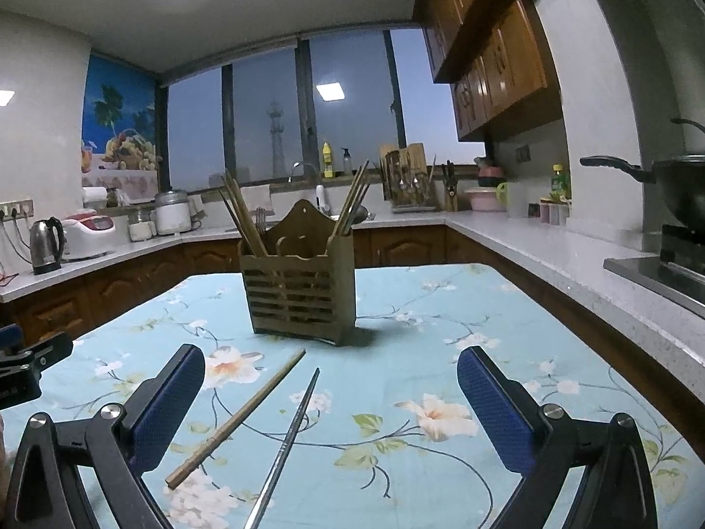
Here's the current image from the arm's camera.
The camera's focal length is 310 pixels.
### I need to know which is nearer the camera, the slim shiny metal chopstick at pixel (263, 498) or the slatted brown wooden utensil holder.
The slim shiny metal chopstick

### Quick one: is the slatted brown wooden utensil holder under 0.3 m wide?
Yes

### Estimate, in the real 3D scene, the distance from the slim shiny metal chopstick at pixel (263, 498) to the slatted brown wooden utensil holder at pixel (299, 288). In m, please.
0.26 m

